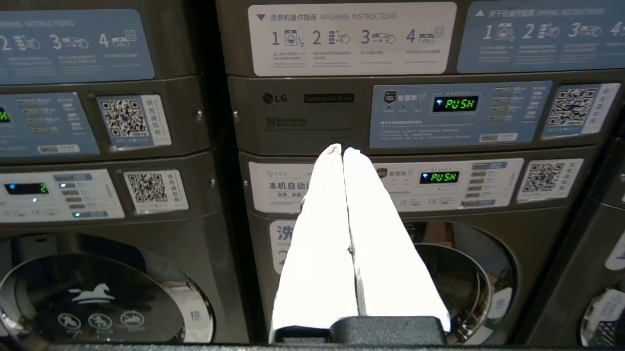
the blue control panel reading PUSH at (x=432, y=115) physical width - 4 inches.
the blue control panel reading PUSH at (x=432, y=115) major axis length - 11 inches.
